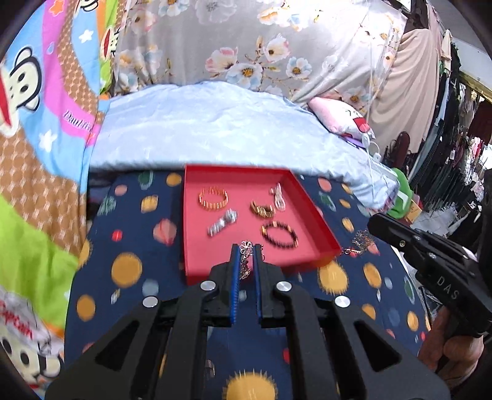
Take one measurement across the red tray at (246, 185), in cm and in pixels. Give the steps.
Actual size ≈ 25.2 cm
Opposite edges: (183, 225), (317, 209)
Size in pixels = √((317 - 183)² + (225 - 209)²) = 135 px
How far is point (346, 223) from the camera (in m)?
0.414
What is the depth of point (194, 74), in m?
0.913
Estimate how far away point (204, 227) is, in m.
0.323
